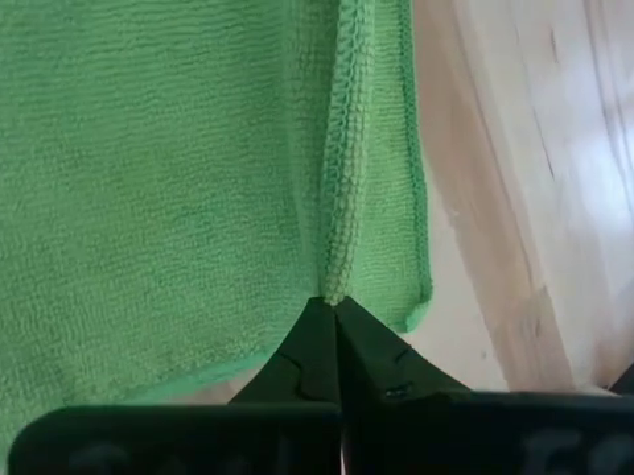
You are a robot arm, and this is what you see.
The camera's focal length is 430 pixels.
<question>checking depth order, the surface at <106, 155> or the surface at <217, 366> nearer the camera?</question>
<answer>The surface at <106, 155></answer>
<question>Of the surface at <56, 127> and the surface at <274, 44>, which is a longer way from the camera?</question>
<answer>The surface at <274, 44></answer>
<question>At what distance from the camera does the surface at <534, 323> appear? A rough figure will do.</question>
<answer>About 22 cm</answer>
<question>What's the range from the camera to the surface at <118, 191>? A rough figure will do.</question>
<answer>About 11 cm</answer>
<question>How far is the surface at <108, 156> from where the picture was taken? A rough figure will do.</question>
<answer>About 11 cm</answer>
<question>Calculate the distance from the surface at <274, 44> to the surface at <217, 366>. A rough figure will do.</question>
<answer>About 10 cm</answer>
